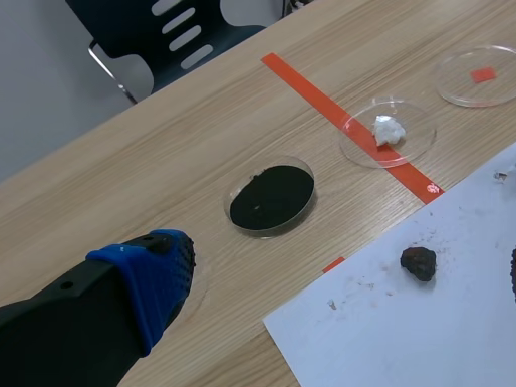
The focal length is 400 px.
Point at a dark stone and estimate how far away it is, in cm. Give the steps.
Pixel: (418, 260)
Endpoints: (401, 264), (435, 264)
Apparent size = 435 - 401 = 34 px
Physical size ≈ 2.4 cm
Distance = focal length * physical size / apparent size = 400 * 2.4 / 34 = 28.2 cm
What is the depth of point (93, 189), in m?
0.443
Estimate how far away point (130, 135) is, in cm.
48.4
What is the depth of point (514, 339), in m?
0.253
